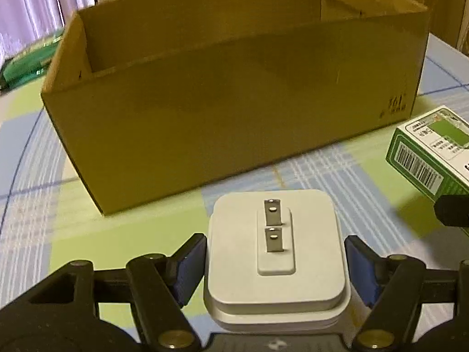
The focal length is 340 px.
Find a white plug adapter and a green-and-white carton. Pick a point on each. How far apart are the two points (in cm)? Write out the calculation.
White plug adapter: at (278, 267), depth: about 12.5 cm
Green-and-white carton: at (435, 149), depth: about 18.5 cm
Difference in the image plane: about 10.3 cm
Depth difference = 18.5 - 12.5 = 6.0 cm
Straight-line distance = sqrt(difference in the image plane^2 + depth difference^2) = sqrt(10.3^2 + 6.0^2) = 11.9 cm
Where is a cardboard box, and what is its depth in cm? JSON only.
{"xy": [171, 89], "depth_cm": 22.4}
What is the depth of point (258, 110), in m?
0.268
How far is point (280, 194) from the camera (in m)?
0.152
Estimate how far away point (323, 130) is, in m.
0.315
